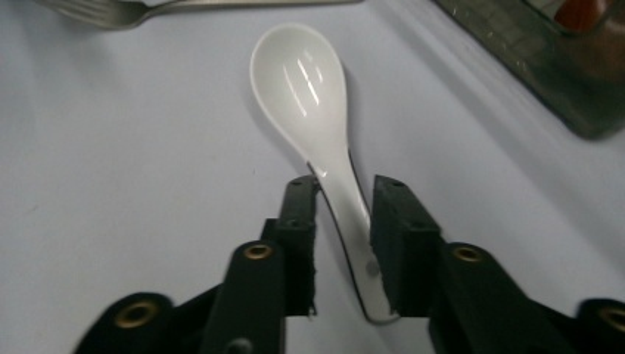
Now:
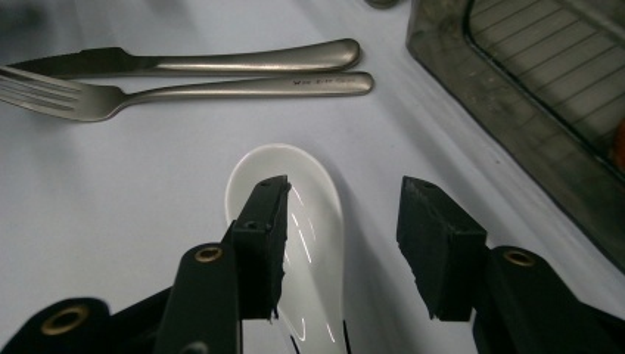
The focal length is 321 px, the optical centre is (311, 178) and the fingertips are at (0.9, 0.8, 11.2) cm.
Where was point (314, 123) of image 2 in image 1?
[318, 25]
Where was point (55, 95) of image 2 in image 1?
[87, 5]
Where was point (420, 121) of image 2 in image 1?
[406, 21]
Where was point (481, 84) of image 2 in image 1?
out of view
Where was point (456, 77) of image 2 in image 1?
out of view
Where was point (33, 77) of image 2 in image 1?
out of view
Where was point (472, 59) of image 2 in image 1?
out of view
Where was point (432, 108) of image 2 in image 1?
[415, 11]
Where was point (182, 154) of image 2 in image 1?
[204, 51]
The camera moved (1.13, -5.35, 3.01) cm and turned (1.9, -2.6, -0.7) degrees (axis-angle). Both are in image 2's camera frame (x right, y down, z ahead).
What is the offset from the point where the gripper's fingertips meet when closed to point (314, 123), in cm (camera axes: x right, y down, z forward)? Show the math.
Match in image 1: (318, 25)
Lens distortion: small
With the camera's turn undone = (318, 25) rotated by (-1.9, 2.6, 0.7) degrees = (334, 38)
Shift in y = 38 - 123 = -85 px
Pixels from centre = 38 - 178 = -140 px
Depth = (focal length × move down - pixels from centre × move ahead) / shift = (321 × (-5.35) - (-140) × 3.01) / (-85) = (-1717.35 - (-421.4)) / (-85) = -1295.95 / (-85) = 15.2 cm
Right of the camera = (x - centre x) × depth / focal length = (314 - 311) × 15.2 / 321 = 0.1 cm
Down from the camera = (y - centre y) × depth / focal length = (123 - 178) × 15.2 / 321 = -2.6 cm
From the fingertips = (right, down, depth) - fingertips = (0.1, -2.6, 15.2) - (0.9, 0.8, 11.2) = (-0.8, -3.4, 4.0) cm
If I closed now, would that point be between the fingertips? no
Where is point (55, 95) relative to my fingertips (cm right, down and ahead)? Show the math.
Match in image 1: (87, 5)
Lens distortion: small
With the camera's turn undone = (87, 5) rotated by (-1.9, 2.6, 0.7) degrees = (113, 21)
Shift in y = 21 - 95 = -74 px
Pixels from centre = 21 - 178 = -157 px
Depth = (focal length × move down - pixels from centre × move ahead) / shift = (321 × (-5.35) - (-157) × 3.01) / (-74) = (-1717.35 - (-472.57)) / (-74) = -1244.78 / (-74) = 16.8 cm
Right of the camera ≈ -13.6 cm
Down from the camera ≈ -4.4 cm
From the fingertips = (right, down, depth) - fingertips = (-13.6, -4.4, 16.8) - (0.9, 0.8, 11.2) = (-14.5, -5.2, 5.6) cm
If I closed now, would that point be between the fingertips? no
